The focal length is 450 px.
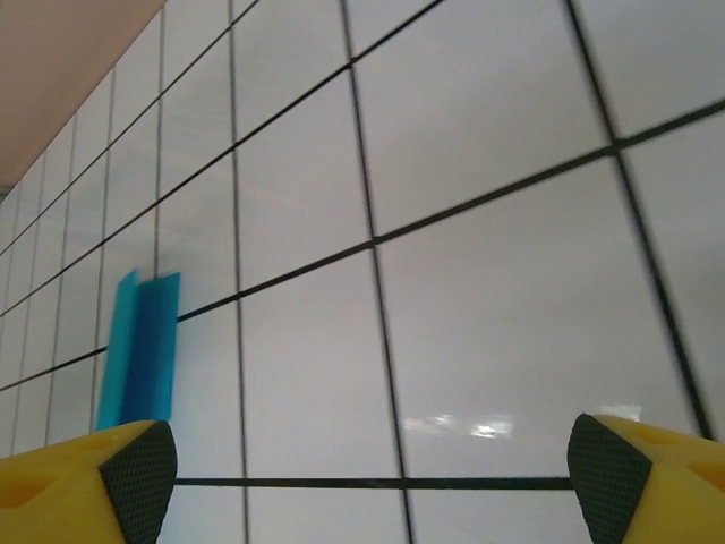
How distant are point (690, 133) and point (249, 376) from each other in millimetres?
214

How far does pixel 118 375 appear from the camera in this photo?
0.337 metres

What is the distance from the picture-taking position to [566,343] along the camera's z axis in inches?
5.63

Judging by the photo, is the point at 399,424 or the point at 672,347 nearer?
the point at 672,347

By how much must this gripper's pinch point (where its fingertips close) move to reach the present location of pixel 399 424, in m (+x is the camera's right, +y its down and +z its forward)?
(0.013, 0.024, 0.084)

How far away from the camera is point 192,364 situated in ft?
0.913

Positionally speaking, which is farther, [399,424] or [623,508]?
[399,424]

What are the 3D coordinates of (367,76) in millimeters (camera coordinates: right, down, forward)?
(3, -99, 220)

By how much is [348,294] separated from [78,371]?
0.316 metres

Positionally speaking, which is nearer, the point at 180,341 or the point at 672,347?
the point at 672,347

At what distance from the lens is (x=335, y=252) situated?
214 mm

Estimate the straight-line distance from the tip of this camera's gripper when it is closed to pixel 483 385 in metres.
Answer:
0.077

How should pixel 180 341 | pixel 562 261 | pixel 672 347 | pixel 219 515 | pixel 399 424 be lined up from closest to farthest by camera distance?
pixel 672 347 → pixel 562 261 → pixel 399 424 → pixel 219 515 → pixel 180 341

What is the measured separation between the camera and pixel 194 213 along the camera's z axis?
1.004 ft

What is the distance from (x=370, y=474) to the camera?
182mm

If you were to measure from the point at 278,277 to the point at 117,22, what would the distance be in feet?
1.257

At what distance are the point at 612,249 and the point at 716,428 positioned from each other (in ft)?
0.182

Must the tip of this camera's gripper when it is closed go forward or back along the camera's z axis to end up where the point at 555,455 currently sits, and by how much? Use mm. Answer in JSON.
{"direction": "forward", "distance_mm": 46}

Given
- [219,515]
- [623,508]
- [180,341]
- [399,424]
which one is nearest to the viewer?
[623,508]

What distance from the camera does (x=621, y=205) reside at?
139 mm

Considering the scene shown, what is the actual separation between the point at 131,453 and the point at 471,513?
12.0 centimetres

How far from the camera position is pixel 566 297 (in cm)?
14.5

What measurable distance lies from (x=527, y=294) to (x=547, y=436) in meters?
0.047

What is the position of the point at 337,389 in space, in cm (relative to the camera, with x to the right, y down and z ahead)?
(-1.1, 5.0, 20.1)

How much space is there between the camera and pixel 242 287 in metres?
0.258

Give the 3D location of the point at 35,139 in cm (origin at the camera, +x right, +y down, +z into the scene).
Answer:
(-44.8, -18.8, 60.7)

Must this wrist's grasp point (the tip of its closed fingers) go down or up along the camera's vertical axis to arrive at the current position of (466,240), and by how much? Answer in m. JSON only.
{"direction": "up", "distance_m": 0.048}
